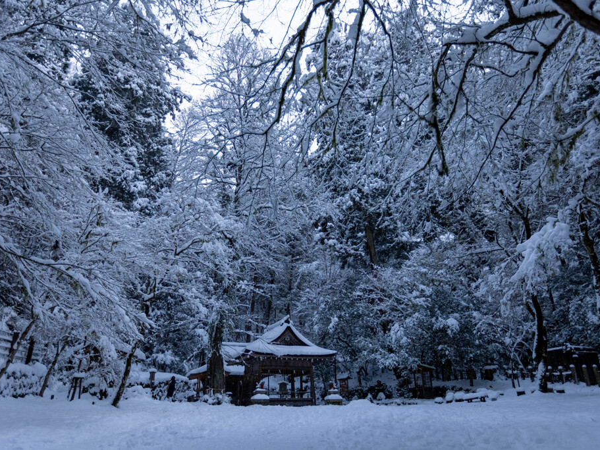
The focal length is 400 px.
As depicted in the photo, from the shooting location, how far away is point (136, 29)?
4.45 m

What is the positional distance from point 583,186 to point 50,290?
11.8m

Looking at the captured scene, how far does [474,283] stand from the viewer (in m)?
19.1

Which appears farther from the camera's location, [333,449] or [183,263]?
[183,263]

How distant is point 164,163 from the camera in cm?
2194

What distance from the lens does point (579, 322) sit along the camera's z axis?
1809 centimetres

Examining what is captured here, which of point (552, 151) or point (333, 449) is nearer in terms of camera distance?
point (552, 151)

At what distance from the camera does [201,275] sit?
16207 mm

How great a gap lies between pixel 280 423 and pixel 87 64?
8979 mm

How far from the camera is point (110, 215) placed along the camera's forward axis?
11.9m

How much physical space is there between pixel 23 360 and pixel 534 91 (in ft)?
54.8

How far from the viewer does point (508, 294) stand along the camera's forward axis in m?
10.8

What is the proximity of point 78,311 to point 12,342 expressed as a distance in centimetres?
834

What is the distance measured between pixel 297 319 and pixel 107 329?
30.4 m

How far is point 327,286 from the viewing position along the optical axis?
78.2 ft

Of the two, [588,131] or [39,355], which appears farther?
[39,355]

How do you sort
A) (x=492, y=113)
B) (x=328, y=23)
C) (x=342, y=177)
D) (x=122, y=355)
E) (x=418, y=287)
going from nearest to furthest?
(x=328, y=23) < (x=492, y=113) < (x=342, y=177) < (x=122, y=355) < (x=418, y=287)

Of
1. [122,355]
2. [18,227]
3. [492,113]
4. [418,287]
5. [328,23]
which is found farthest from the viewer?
[418,287]

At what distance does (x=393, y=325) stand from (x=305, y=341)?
4.69 m

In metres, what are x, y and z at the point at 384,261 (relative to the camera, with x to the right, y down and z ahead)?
(5.67, 2.44, 26.72)

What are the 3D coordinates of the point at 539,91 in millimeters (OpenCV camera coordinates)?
(3625, -2011, 6036)

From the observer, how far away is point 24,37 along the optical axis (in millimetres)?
5560

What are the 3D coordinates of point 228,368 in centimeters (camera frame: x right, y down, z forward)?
(-392, 784, 2160)
